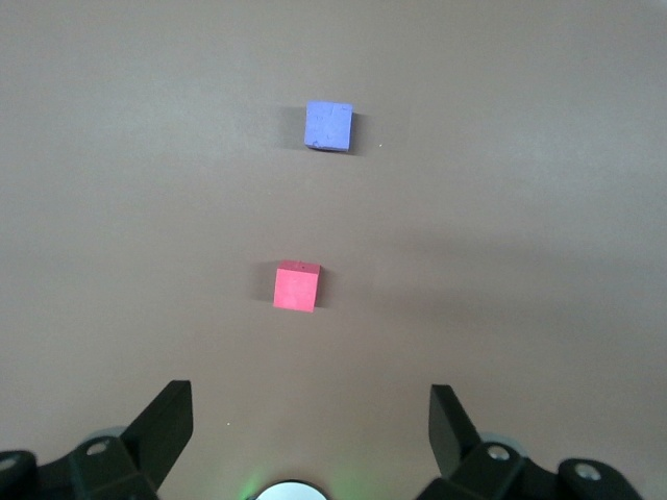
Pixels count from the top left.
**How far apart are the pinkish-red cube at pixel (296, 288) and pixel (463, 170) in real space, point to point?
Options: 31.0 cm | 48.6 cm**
31.0 cm

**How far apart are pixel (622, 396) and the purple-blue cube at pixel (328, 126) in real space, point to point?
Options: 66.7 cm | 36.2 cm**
66.7 cm

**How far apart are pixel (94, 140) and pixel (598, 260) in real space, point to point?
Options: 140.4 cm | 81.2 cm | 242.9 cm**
81.2 cm

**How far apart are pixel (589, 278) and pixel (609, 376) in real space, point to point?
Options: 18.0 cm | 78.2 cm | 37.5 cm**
18.0 cm

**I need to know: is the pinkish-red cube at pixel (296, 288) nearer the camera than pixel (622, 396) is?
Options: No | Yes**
Yes

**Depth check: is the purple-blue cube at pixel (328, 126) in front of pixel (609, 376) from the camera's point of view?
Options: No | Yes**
Yes

